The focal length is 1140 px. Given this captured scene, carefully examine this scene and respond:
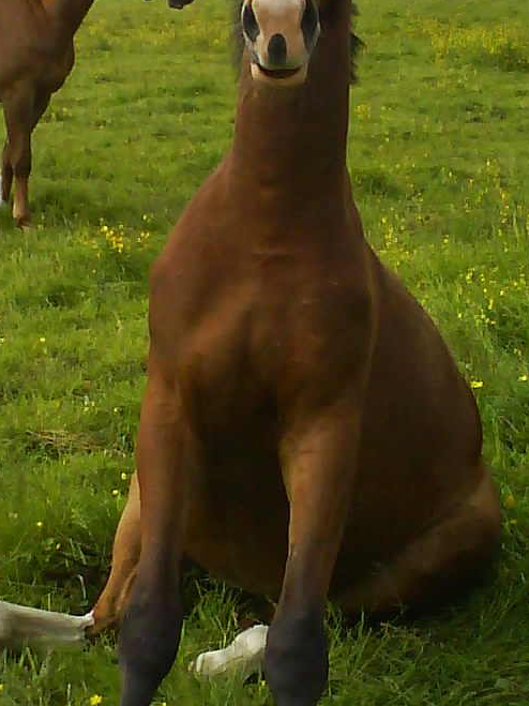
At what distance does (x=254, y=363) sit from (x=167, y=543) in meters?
0.48

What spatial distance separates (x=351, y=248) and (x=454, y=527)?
1.06 metres

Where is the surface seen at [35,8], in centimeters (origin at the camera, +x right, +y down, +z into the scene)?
(-192, -290, 944)

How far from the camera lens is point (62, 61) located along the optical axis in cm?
947

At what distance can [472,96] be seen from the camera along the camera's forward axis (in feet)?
46.5

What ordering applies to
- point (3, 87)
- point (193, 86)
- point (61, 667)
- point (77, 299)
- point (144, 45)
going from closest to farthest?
1. point (61, 667)
2. point (77, 299)
3. point (3, 87)
4. point (193, 86)
5. point (144, 45)

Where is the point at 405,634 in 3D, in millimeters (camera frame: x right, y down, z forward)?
(410, 813, 3369)

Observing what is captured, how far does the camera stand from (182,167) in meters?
10.5

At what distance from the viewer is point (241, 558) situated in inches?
130

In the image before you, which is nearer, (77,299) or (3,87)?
(77,299)

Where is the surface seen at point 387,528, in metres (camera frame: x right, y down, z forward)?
(0.36, 0.51, 3.39)

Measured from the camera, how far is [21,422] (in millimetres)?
5044

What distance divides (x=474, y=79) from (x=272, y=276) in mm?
13481

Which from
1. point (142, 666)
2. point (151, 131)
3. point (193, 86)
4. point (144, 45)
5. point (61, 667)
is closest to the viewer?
point (142, 666)

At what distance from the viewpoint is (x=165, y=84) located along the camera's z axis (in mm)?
14854

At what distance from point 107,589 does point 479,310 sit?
3106 millimetres

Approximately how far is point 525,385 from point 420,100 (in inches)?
376

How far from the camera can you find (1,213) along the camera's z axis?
8.85 meters

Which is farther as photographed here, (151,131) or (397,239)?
(151,131)

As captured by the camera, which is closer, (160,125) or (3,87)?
(3,87)

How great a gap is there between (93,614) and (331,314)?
48.5 inches

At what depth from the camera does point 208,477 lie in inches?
118

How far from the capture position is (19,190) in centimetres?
889
